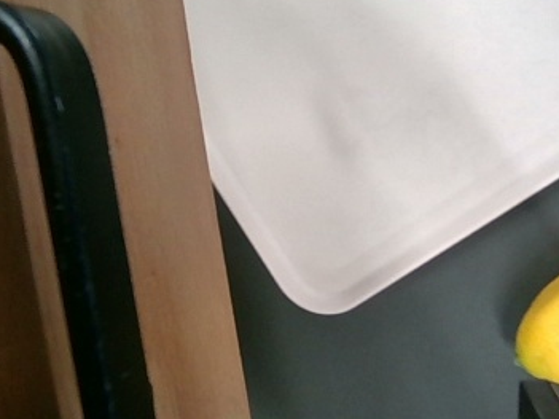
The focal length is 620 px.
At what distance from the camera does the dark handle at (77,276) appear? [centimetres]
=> ~11.8 cm
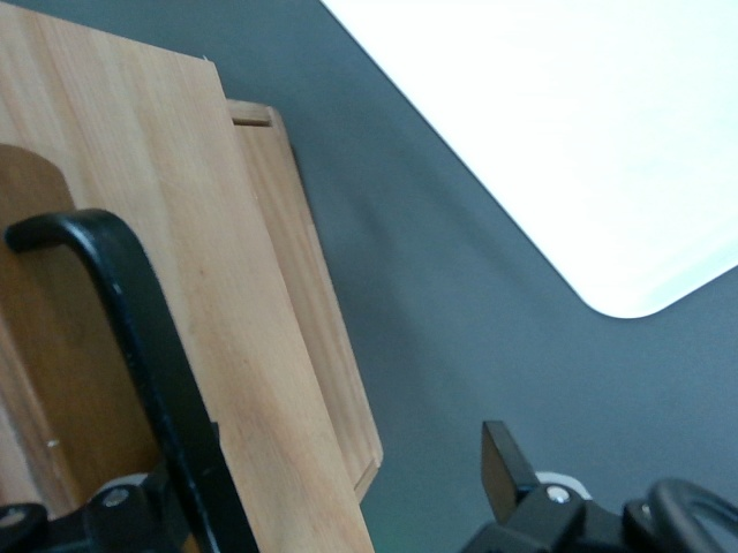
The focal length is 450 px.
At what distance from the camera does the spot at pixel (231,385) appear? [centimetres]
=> ~17.7 cm
